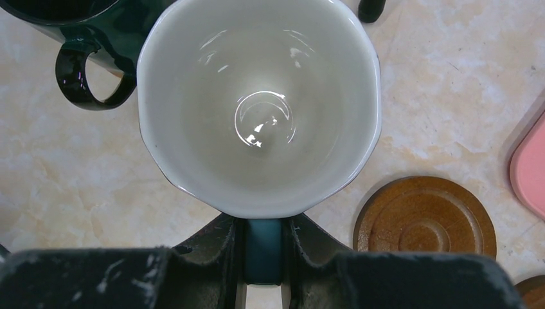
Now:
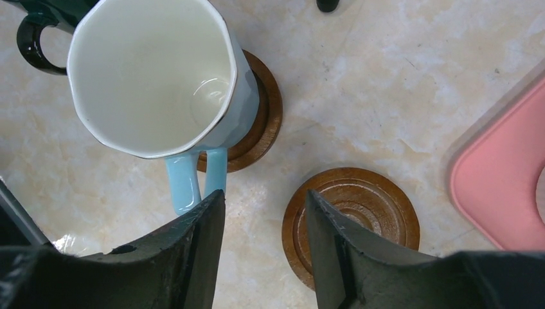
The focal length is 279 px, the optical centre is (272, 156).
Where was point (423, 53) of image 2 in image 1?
[465, 56]
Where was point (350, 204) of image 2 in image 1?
[422, 214]
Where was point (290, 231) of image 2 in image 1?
hidden
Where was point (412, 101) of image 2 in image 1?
[461, 103]
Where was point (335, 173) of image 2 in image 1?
[402, 184]
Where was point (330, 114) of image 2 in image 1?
[385, 124]
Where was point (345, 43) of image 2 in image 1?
[390, 52]
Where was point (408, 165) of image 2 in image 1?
[468, 167]
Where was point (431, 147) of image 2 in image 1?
[486, 146]
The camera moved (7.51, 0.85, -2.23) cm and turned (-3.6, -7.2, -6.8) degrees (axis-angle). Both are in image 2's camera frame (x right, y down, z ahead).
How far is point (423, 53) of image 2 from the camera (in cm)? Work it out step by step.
Same point in image 1: (465, 56)
Lens distortion: small
Corrected for the turn = (465, 56) rotated by (3.6, 7.2, 6.8) degrees = (541, 53)
Shift in x = 541 - 423 = 118 px
Pixels from centre = 541 - 272 = 269 px
Depth = (focal length · move right - pixels from centre · move ahead) / shift = (279 · 7.51 - 269 · (-2.23)) / 118 = (2095.29 - (-599.87)) / 118 = 2695.16 / 118 = 22.8 cm
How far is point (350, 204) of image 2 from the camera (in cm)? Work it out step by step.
Same point in image 1: (422, 214)
Lens distortion: small
Corrected for the turn = (422, 214) rotated by (3.6, 7.2, 6.8) degrees = (460, 220)
Shift in x = 460 - 350 = 110 px
Pixels from centre = 460 - 272 = 188 px
Depth = (focal length · move right - pixels from centre · move ahead) / shift = (279 · 7.51 - 188 · (-2.23)) / 110 = (2095.29 - (-419.24)) / 110 = 2514.53 / 110 = 22.9 cm
